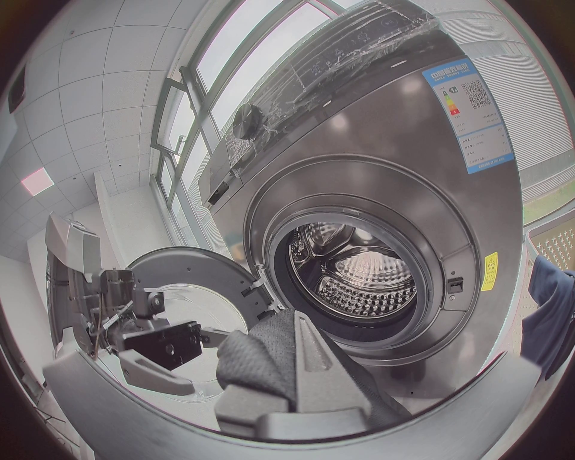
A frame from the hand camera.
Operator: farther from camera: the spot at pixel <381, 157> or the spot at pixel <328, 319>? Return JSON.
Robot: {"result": "spot at pixel <328, 319>"}
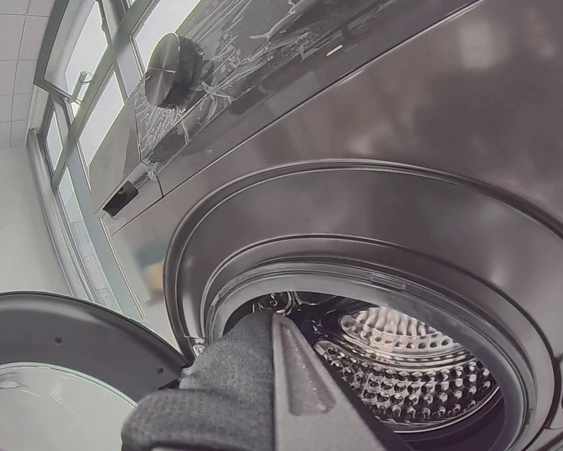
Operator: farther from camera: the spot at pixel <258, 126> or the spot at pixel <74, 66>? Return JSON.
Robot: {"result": "spot at pixel <74, 66>"}
